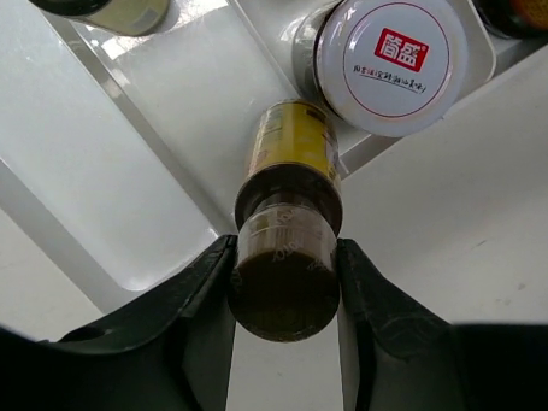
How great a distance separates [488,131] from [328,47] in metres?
0.171

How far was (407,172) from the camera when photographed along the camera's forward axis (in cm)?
30.5

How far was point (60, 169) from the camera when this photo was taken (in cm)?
28.1

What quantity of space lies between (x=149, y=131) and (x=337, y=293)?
0.191m

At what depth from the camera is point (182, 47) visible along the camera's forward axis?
265 mm

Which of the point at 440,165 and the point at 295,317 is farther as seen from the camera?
the point at 440,165

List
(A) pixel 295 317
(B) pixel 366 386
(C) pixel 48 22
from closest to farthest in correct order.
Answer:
(B) pixel 366 386, (A) pixel 295 317, (C) pixel 48 22

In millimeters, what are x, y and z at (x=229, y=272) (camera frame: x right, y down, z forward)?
(-11, 17, 124)

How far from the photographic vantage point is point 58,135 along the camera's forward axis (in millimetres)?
274

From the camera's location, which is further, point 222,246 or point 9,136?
point 9,136

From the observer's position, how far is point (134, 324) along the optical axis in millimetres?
81

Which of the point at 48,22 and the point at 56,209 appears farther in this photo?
the point at 56,209

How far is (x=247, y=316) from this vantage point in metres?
0.124

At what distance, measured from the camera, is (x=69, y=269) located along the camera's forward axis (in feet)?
0.981

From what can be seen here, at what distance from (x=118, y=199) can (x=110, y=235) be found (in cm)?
2.4

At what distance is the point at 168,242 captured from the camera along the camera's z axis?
302 millimetres

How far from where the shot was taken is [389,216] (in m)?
0.314

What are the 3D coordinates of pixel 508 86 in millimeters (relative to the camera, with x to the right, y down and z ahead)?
(152, -77, 294)

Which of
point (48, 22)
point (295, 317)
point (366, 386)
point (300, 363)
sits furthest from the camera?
point (300, 363)

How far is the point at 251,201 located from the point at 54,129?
0.169 m

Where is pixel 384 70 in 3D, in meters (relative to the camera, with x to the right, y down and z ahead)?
(0.044, -0.054, 0.185)

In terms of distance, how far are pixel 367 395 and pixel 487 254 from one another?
299 millimetres

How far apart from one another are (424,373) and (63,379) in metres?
0.035
